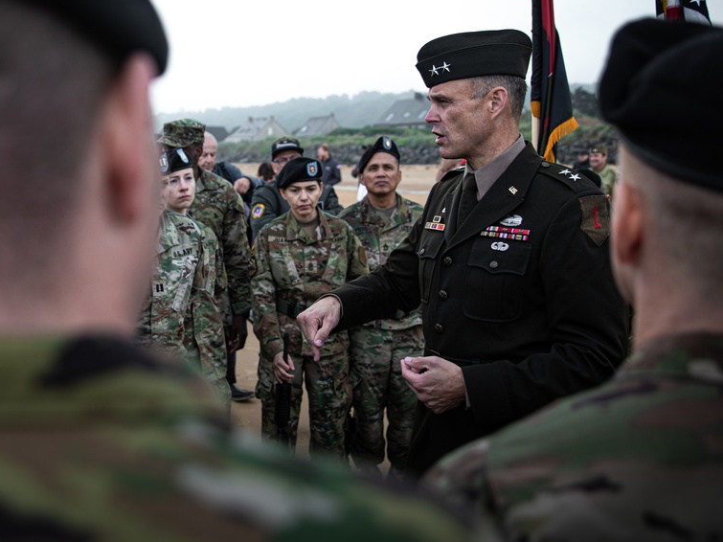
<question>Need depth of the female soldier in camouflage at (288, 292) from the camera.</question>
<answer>4.00 metres</answer>
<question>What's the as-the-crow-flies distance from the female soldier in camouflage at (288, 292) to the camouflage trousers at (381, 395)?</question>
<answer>0.70 metres</answer>
